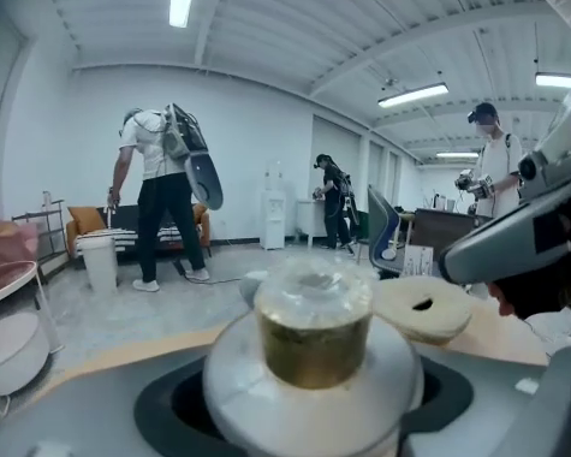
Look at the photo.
1. From the camera, how far is the spot at x=185, y=301, in meters? Round it. Number only.
1.2
2. Where along the depth axis is the spot at x=226, y=162, counting from the camera, in meters? Round it. Number only.
2.8
3. Tell me how far it is between the spot at x=226, y=162 and the spot at x=266, y=177. Report lengths in meters. Round it. Number only.
0.7
